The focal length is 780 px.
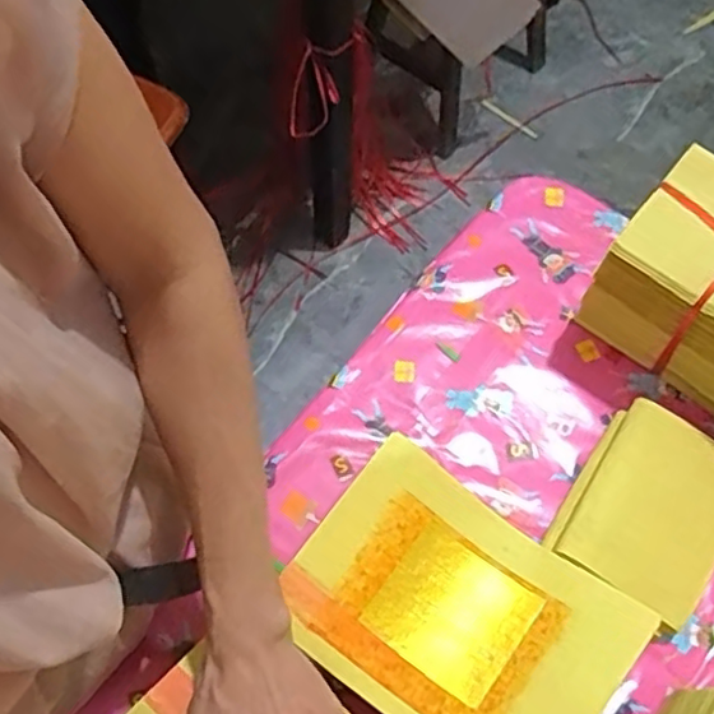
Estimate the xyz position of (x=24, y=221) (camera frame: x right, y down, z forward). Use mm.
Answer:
(-130, -52, 311)

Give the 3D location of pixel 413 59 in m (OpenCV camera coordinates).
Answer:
(0.115, -0.601, 1.685)

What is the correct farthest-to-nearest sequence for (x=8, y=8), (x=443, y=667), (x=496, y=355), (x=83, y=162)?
(x=496, y=355) → (x=443, y=667) → (x=83, y=162) → (x=8, y=8)

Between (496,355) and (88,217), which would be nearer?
(88,217)

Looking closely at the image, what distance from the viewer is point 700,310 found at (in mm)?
600

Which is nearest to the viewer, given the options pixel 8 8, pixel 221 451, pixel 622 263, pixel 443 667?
pixel 8 8

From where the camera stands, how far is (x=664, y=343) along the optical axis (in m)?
0.666

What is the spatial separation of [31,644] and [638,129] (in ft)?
5.808

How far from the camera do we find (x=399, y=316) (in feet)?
2.408

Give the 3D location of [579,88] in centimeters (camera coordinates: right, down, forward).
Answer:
(50.8, -60.2, 187.3)

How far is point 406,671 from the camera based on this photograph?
1.666 feet

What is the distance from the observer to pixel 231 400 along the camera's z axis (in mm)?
424

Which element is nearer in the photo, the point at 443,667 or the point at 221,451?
the point at 221,451

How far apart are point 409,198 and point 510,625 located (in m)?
1.300

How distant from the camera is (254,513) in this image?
1.447ft

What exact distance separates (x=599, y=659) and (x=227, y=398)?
11.95 inches

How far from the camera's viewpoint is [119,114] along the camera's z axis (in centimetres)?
34.3

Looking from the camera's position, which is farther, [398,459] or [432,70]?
[432,70]

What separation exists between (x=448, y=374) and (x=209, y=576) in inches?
13.11

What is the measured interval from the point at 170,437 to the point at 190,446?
0.013 meters

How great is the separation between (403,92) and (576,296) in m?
1.227

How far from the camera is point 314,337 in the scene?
1.587 metres

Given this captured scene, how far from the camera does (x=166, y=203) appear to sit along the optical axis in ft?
1.250
